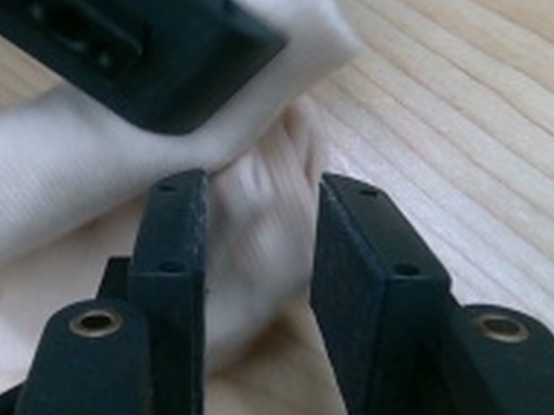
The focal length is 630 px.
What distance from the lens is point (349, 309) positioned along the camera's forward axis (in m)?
0.08

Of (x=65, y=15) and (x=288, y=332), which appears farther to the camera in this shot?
(x=288, y=332)

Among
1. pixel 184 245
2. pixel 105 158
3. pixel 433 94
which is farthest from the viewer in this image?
pixel 433 94

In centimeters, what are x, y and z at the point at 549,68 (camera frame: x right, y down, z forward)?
(6.0, -3.1, 14.7)

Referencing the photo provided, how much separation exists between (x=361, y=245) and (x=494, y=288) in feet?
0.18

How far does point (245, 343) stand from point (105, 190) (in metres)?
0.04

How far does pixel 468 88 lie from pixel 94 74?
90 millimetres

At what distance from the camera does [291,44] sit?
0.09 metres

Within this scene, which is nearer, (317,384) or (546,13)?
(317,384)

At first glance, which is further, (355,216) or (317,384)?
(317,384)

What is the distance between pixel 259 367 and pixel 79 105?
0.184 ft

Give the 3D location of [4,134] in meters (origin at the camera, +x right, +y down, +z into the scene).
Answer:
(-0.042, -0.011, 0.093)

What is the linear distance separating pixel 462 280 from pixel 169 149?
0.06 m

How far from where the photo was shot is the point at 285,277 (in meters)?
0.10

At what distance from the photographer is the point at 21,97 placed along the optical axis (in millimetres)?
141

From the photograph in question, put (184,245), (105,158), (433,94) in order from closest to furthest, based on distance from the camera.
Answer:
(184,245)
(105,158)
(433,94)

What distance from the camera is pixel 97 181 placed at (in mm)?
98

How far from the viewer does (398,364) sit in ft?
0.24

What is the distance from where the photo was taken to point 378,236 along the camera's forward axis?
8.0 cm

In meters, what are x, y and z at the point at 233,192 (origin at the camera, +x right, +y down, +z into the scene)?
(-0.007, -0.002, 0.101)

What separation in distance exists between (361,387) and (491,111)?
8.5 centimetres

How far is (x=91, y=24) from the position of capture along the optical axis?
80 mm

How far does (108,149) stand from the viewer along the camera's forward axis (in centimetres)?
9.7
